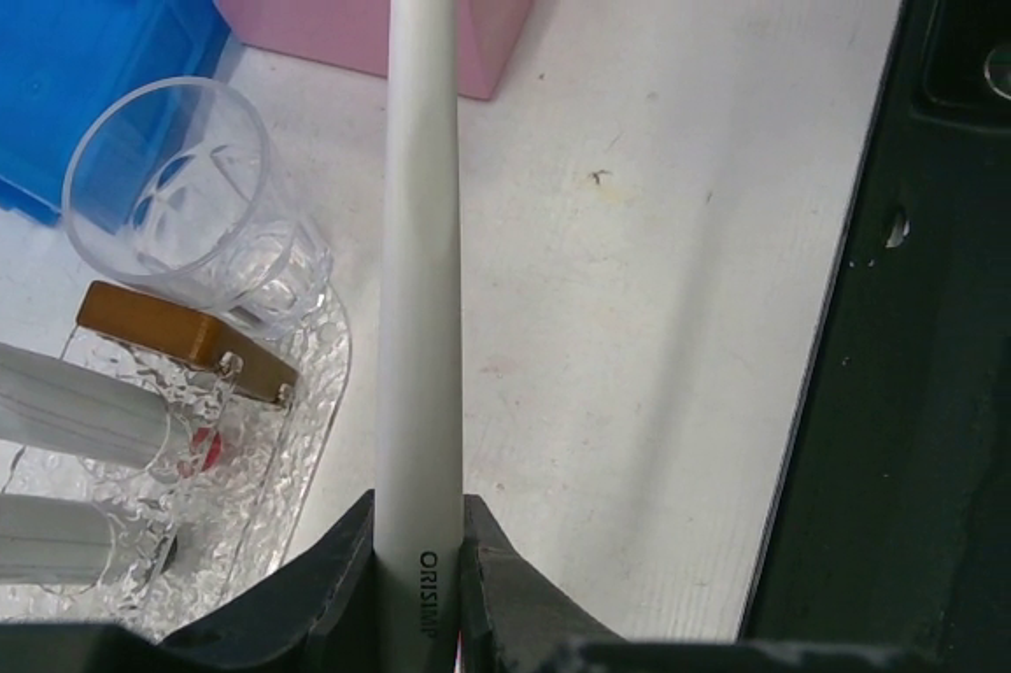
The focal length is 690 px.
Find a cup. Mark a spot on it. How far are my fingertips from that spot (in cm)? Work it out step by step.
Where the fingertips would meet: at (423, 508), depth ≈ 14.9 cm
Cup: at (179, 200), depth ≈ 31.1 cm
Forward = object depth - fingertip depth = 31.1 - 14.9 = 16.2 cm
Right of the fingertips ≈ -11.6 cm
Down from the fingertips ≈ -12.1 cm
Distance = √(forward² + right² + down²) = √(16.2² + (-11.6)² + (-12.1)²) = 23.3 cm
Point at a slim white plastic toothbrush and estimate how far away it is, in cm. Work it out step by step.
Location: (417, 521)
Edge pixels: (379, 362), (459, 362)
Apparent span = 459 - 379 = 80 px
True span ≈ 1.1 cm
Depth = focal length × true span / apparent span = 690 × 1.1 / 80 = 9.5 cm
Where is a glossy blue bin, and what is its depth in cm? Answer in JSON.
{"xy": [0, 83], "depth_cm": 39.5}
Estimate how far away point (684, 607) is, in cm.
27.4
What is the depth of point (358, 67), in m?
0.343
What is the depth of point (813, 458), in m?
0.275
